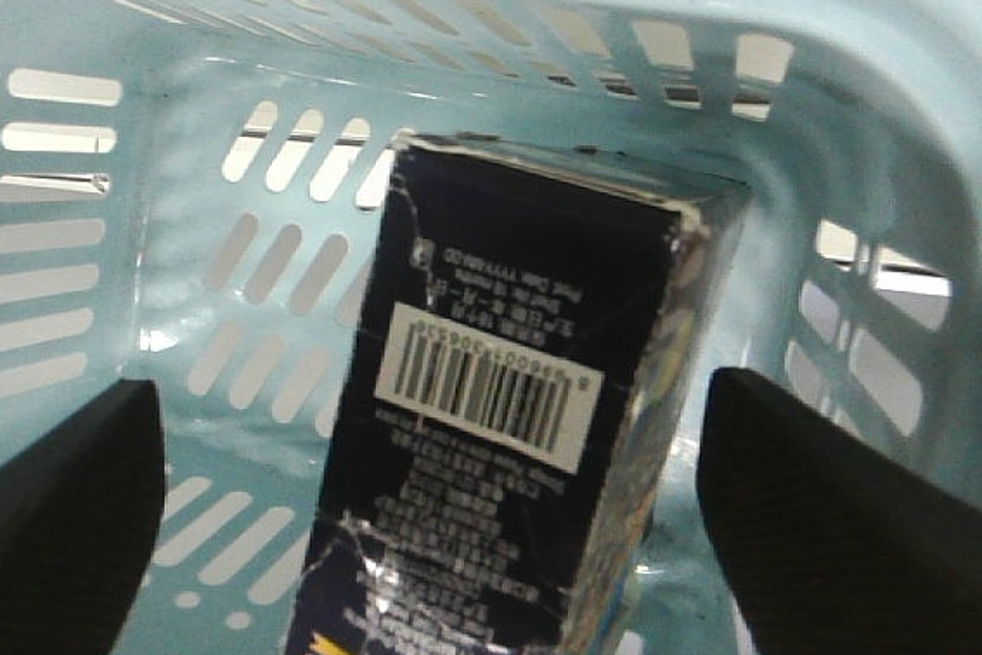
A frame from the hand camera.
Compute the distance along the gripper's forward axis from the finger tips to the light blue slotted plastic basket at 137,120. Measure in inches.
8.1 inches
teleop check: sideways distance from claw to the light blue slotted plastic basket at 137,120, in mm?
left 103 millimeters
